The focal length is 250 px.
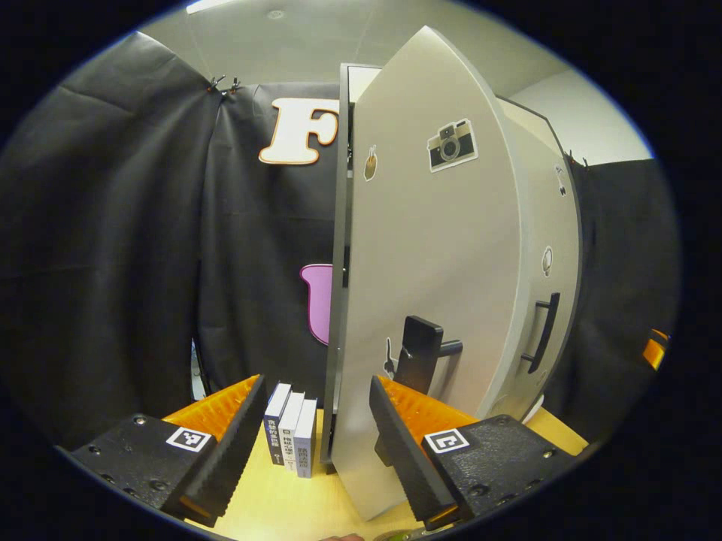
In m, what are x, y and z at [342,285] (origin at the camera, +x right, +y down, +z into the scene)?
(-0.026, 0.023, 0.335)

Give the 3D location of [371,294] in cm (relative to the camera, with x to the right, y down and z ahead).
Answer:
(1.3, 3.1, 27.8)

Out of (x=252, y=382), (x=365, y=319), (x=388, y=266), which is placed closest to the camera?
(x=252, y=382)

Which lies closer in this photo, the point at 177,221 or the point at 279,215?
the point at 177,221

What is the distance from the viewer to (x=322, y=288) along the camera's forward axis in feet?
2.281

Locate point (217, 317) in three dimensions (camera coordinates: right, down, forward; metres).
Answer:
(-0.429, 0.163, 0.621)

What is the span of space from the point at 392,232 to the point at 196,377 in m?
0.836

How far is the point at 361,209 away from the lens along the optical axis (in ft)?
1.015

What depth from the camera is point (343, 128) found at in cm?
32.3

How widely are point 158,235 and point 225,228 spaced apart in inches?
9.00

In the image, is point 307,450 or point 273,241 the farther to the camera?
point 273,241

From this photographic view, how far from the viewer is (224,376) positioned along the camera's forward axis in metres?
0.636

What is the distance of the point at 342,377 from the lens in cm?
35.0

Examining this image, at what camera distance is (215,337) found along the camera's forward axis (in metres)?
0.619

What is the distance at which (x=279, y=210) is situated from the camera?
2.146 feet

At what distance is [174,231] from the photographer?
1.539 feet

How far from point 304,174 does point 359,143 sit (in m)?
0.396

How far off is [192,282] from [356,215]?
536mm

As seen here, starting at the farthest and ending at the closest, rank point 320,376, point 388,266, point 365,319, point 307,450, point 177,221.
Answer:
point 320,376, point 177,221, point 307,450, point 365,319, point 388,266

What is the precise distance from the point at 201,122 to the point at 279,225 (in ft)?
1.582

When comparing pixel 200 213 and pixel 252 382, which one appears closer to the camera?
pixel 252 382

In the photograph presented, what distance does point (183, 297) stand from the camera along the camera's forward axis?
0.517 metres

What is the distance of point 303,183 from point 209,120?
0.432m
